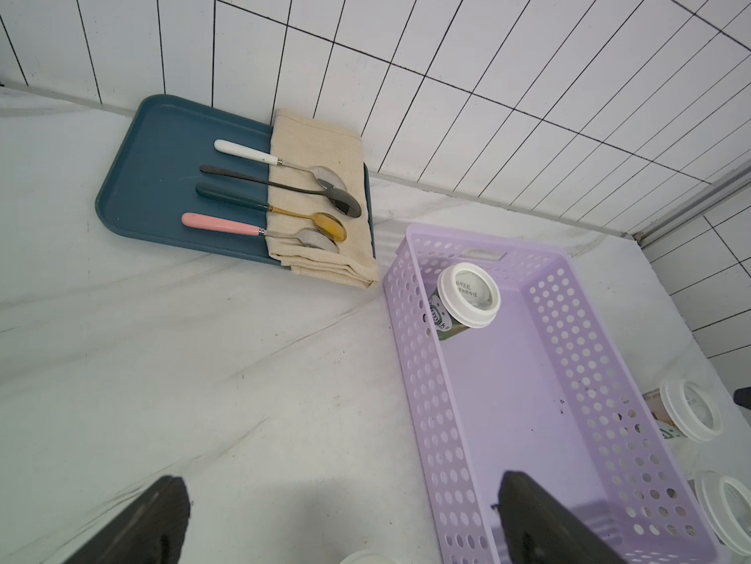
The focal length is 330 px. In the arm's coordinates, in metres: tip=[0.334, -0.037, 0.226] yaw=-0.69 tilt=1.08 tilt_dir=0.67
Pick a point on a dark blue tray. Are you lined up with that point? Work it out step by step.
Dark blue tray: at (147, 192)
Going straight down, the gripper lands at: (238, 512)
Gap right in the picture: about -0.141 m
Gap up in the picture: about 0.286 m
Picture right, in the arm's axes = (cos(yaw), sin(yaw)) = (cos(-0.69), sin(-0.69)) = (0.771, -0.637)
Picture up, in the arm's axes = (-sin(yaw), cos(yaw)) = (0.637, 0.771)
Move = gap right * picture right + gap up * picture up = -0.141 * (0.771, -0.637) + 0.286 * (0.637, 0.771) = (0.073, 0.310) m
Target = tip + move = (0.334, -0.037) + (0.073, 0.310) = (0.407, 0.273) m
Distance to move = sqrt(0.073^2 + 0.310^2) = 0.318 m
Lined up (within 0.02 m)? 0.318 >= 0.02, so no
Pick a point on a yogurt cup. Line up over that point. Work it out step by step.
Yogurt cup: at (466, 295)
Going straight down, the gripper lands at: (238, 512)
Gap right in the picture: about 0.214 m
Gap up in the picture: about 0.193 m
Picture right, in the arm's axes = (cos(yaw), sin(yaw)) = (cos(-0.69), sin(-0.69)) = (0.771, -0.637)
Picture up, in the arm's axes = (-sin(yaw), cos(yaw)) = (0.637, 0.771)
Move = gap right * picture right + gap up * picture up = 0.214 * (0.771, -0.637) + 0.193 * (0.637, 0.771) = (0.288, 0.012) m
Target = tip + move = (0.334, -0.037) + (0.288, 0.012) = (0.622, -0.025) m
Distance to move = sqrt(0.288^2 + 0.012^2) = 0.288 m
Lined up already (within 0.02 m)? 0.288 >= 0.02, so no
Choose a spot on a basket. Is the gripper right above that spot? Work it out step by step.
Basket: at (522, 394)
Going straight down, the gripper lands at: (238, 512)
Gap right in the picture: about 0.330 m
Gap up in the picture: about 0.120 m
Picture right, in the arm's axes = (cos(yaw), sin(yaw)) = (cos(-0.69), sin(-0.69)) = (0.771, -0.637)
Picture up, in the arm's axes = (-sin(yaw), cos(yaw)) = (0.637, 0.771)
Move = gap right * picture right + gap up * picture up = 0.330 * (0.771, -0.637) + 0.120 * (0.637, 0.771) = (0.331, -0.118) m
Target = tip + move = (0.334, -0.037) + (0.331, -0.118) = (0.665, -0.155) m
Distance to move = sqrt(0.331^2 + (-0.118)^2) = 0.351 m
Lined up (within 0.02 m)? 0.351 >= 0.02, so no
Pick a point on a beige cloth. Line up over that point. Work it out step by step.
Beige cloth: at (308, 143)
Going straight down, the gripper lands at: (238, 512)
Gap right in the picture: about 0.035 m
Gap up in the picture: about 0.414 m
Picture right, in the arm's axes = (cos(yaw), sin(yaw)) = (cos(-0.69), sin(-0.69)) = (0.771, -0.637)
Picture up, in the arm's axes = (-sin(yaw), cos(yaw)) = (0.637, 0.771)
Move = gap right * picture right + gap up * picture up = 0.035 * (0.771, -0.637) + 0.414 * (0.637, 0.771) = (0.291, 0.297) m
Target = tip + move = (0.334, -0.037) + (0.291, 0.297) = (0.625, 0.260) m
Distance to move = sqrt(0.291^2 + 0.297^2) = 0.416 m
Lined up already (within 0.02 m)? 0.416 >= 0.02, so no
